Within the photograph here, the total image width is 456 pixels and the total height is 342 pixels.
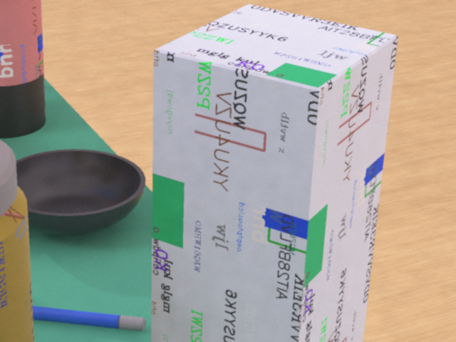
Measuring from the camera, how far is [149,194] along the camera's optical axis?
678 millimetres

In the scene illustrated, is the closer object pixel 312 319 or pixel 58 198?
pixel 312 319

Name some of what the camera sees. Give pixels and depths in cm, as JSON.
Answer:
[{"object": "bowl", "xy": [78, 190], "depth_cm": 66.8}]

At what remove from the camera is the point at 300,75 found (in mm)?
346

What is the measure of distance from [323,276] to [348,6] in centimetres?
342.7

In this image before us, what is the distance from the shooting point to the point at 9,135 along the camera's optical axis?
29.41 inches

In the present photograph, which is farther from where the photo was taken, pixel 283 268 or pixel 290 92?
pixel 283 268

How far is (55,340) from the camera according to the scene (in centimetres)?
53.1

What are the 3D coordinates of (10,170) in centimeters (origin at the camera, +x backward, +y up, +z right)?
(-37.0, 0.0, -7.7)

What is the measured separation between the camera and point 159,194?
387mm

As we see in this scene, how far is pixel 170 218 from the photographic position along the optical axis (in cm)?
38.9

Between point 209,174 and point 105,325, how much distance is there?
19.3cm

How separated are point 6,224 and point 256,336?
0.100m

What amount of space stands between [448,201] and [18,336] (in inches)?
82.40

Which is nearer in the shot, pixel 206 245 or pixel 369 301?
pixel 206 245

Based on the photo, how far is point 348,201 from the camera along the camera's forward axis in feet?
1.269

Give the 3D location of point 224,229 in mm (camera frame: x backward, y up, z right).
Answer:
(-377, -21, -1)

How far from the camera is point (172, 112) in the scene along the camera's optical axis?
0.370 meters
